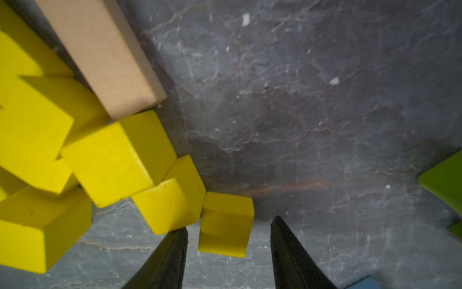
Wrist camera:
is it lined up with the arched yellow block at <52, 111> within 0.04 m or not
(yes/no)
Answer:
No.
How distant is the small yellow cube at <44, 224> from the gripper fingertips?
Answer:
96 mm.
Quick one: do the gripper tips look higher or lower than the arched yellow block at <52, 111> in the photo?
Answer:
Lower.
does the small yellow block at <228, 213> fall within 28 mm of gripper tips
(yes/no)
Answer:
Yes.
